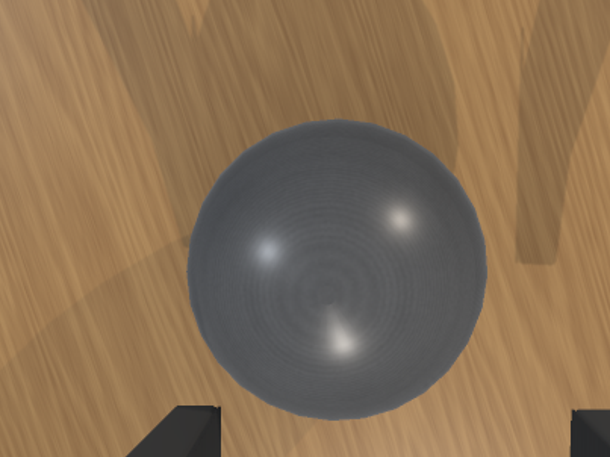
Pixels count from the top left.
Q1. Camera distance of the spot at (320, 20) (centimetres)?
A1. 18.0 centimetres

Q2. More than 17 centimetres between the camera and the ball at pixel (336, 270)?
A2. No

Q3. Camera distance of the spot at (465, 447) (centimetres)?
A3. 18.6 centimetres

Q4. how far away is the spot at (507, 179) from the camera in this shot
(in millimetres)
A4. 178 millimetres

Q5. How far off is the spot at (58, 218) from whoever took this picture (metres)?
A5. 0.192 metres

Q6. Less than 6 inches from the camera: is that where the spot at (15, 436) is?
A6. No

